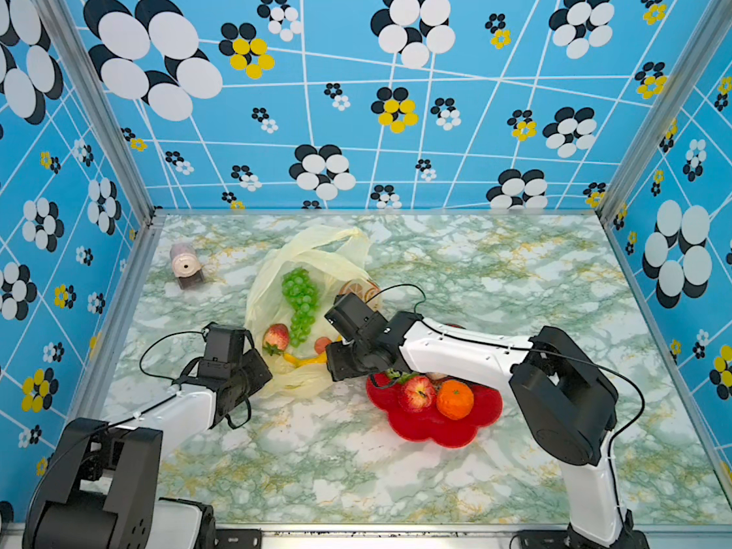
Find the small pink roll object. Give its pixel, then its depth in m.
(185, 260), 1.022 m
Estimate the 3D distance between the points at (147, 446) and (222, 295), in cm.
62.9
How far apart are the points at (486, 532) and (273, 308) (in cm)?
57.1
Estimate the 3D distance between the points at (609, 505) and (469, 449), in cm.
28.4
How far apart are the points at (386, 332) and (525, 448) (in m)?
0.391
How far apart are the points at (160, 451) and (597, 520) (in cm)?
54.2
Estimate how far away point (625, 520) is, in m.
0.646
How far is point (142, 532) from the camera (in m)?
0.458
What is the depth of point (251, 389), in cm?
84.3
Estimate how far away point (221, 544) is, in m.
0.757
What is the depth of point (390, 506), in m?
0.801
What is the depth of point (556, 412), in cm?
49.9
